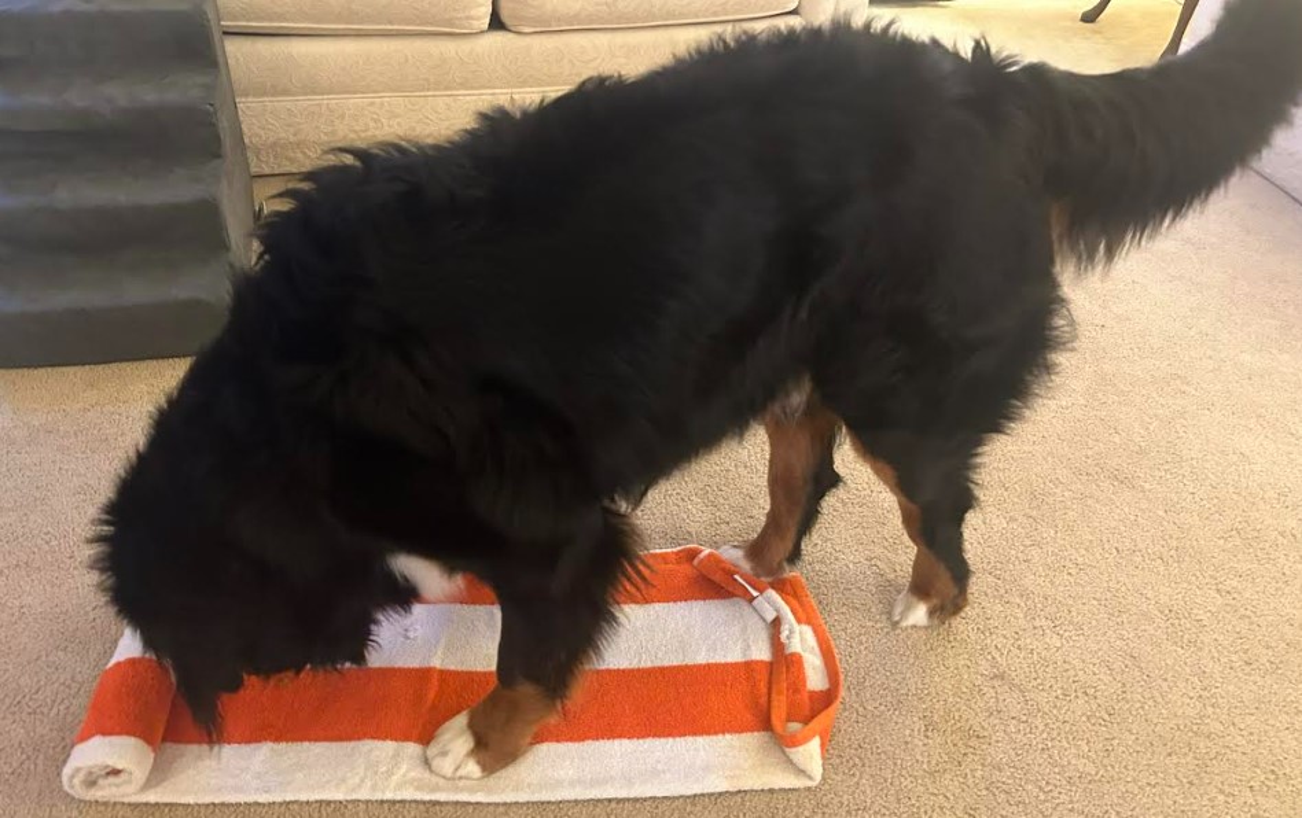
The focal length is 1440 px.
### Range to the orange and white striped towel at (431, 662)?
1.44m

